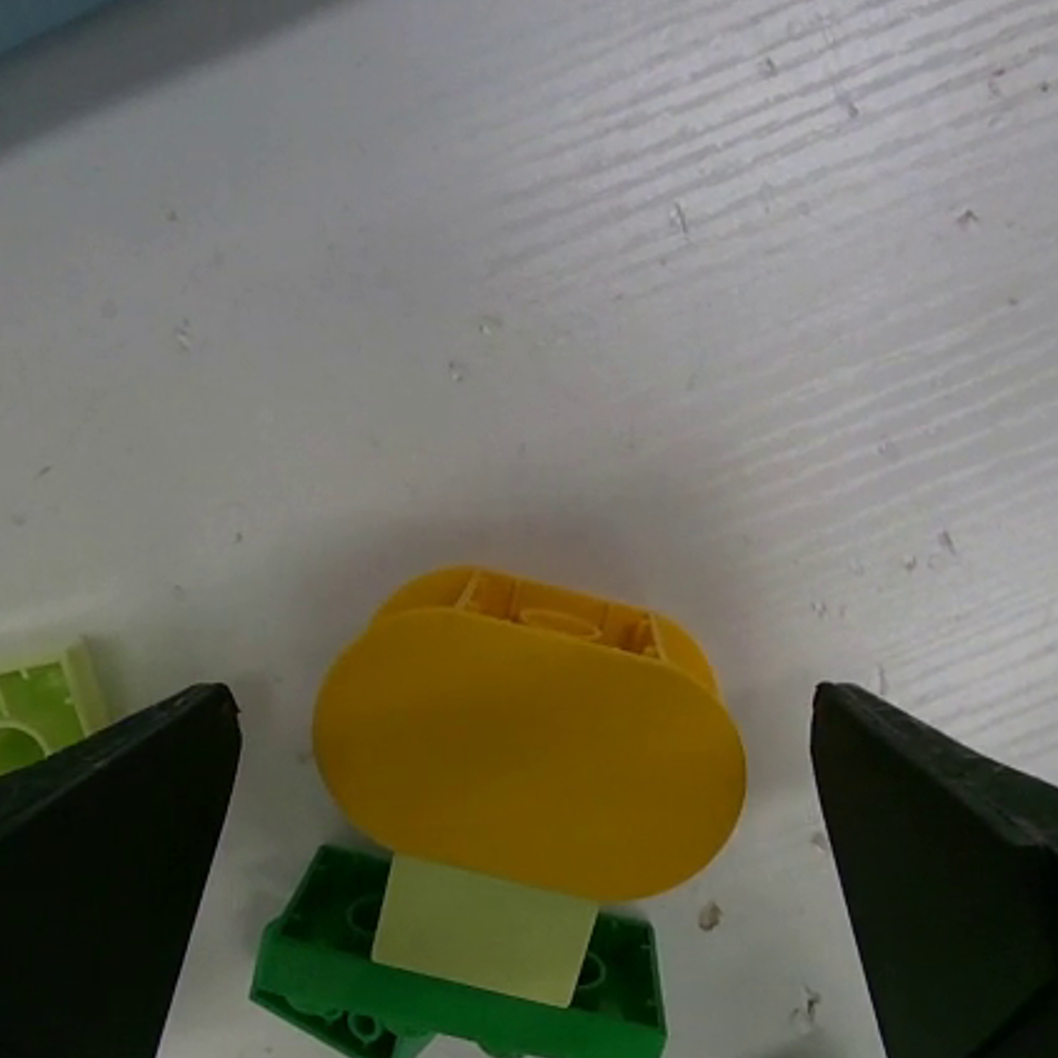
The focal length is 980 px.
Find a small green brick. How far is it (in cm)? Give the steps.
Location: (316, 979)
Edges: (263, 936), (664, 1034)
Apparent size = √((664 − 263)² + (1034 − 936)²) = 413 px
Physical size ≈ 6.4 cm
Depth = focal length × physical size / apparent size = 980 × 6.4 / 413 = 15.2 cm
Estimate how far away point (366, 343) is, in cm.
15.8
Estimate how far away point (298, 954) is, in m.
0.149
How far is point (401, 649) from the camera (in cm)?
13.7
